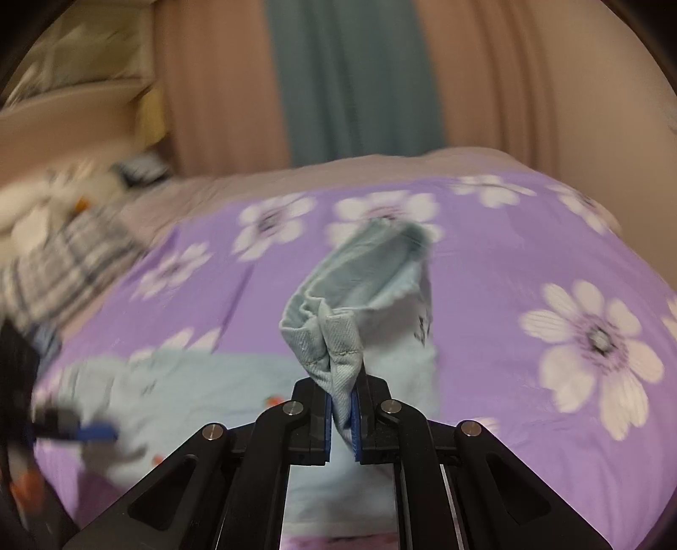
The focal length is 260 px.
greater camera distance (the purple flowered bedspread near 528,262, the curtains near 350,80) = The curtains
